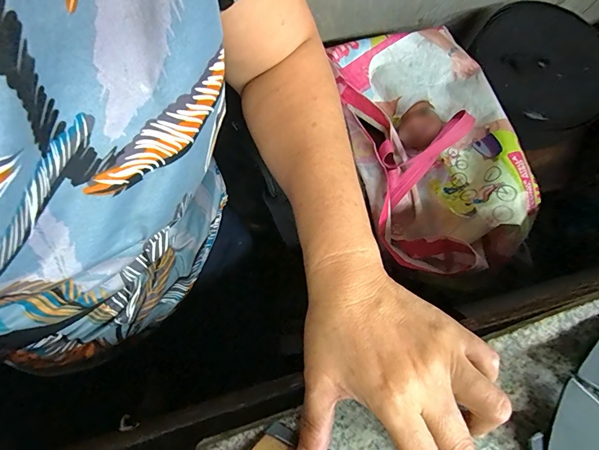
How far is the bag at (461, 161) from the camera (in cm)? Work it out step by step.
Opposite edges: (406, 32), (474, 270)
Real size ≈ 34.0 cm
Size in pixels = √((474 - 406)² + (270 - 32)²) = 248 px
Focal length ≈ 350 px
Depth = focal length × real size / size in pixels = 350 × 34.0 / 248 = 48.0 cm
